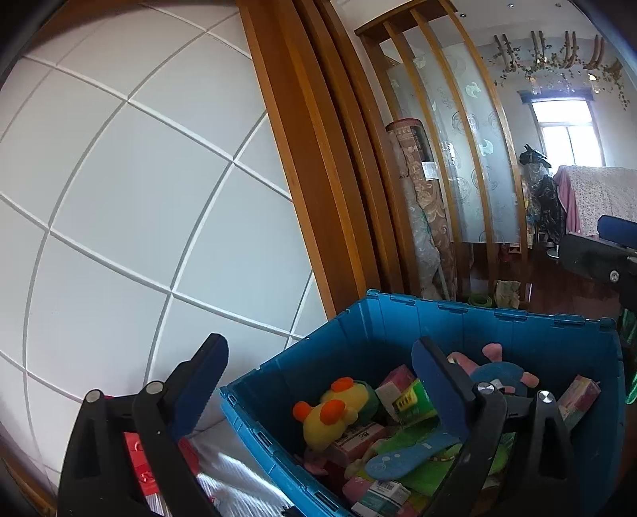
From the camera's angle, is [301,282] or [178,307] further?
[301,282]

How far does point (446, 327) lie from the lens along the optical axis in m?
0.420

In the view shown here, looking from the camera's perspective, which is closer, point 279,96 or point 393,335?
point 393,335

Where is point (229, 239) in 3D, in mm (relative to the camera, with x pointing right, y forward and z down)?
(-255, 674, -87)

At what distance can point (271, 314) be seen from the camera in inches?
30.38

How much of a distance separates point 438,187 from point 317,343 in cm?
102.8

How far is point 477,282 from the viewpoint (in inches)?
51.63

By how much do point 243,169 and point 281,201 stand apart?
0.543 feet

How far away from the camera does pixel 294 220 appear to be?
2.651 feet

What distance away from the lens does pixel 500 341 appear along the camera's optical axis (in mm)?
331

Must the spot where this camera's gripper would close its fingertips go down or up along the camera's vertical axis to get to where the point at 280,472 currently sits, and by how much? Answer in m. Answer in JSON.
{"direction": "down", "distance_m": 0.186}

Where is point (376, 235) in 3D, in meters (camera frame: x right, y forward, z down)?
(0.213, 0.871, -0.124)

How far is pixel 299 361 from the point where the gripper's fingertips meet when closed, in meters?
0.356

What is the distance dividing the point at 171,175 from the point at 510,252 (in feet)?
5.391

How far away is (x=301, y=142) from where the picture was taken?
67.4cm

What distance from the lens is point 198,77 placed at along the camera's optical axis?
21.07 inches

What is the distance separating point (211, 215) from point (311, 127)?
1.375 feet

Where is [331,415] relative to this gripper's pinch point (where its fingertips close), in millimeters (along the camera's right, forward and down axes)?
(24, 225, 209)

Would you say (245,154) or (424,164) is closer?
(245,154)

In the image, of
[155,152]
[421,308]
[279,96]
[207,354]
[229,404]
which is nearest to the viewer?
[207,354]

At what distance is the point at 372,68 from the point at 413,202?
3.057 ft

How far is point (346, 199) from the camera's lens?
74.4 centimetres

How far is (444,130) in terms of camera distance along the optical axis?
1089 mm

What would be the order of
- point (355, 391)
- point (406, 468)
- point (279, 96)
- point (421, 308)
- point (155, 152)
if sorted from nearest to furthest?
point (406, 468) < point (355, 391) < point (421, 308) < point (155, 152) < point (279, 96)

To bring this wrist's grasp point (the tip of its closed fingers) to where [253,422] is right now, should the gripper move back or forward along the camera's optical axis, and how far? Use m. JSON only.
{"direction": "forward", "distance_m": 0.142}

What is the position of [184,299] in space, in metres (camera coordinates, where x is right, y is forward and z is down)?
(-0.364, 0.596, 0.081)

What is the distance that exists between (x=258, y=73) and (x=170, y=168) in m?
0.427
